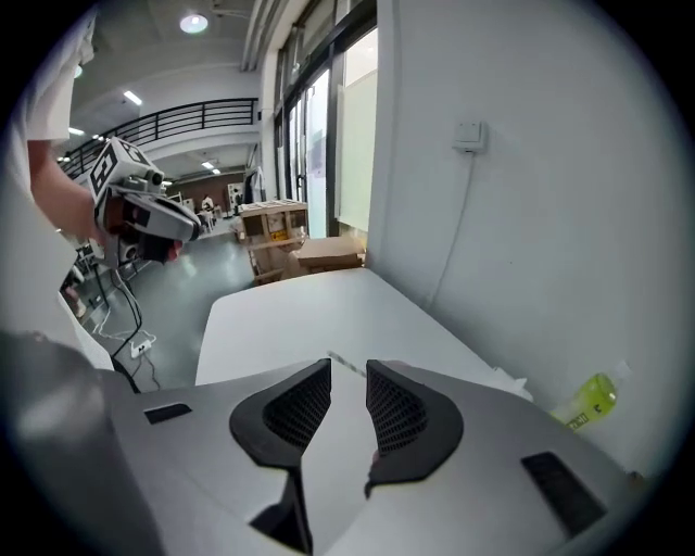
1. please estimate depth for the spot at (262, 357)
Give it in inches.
11.9
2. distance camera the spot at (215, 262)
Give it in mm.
2376
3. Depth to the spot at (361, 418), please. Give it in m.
0.223
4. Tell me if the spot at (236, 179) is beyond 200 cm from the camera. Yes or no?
Yes.
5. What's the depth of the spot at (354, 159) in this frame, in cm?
108.8
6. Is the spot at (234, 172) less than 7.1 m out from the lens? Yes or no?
Yes.
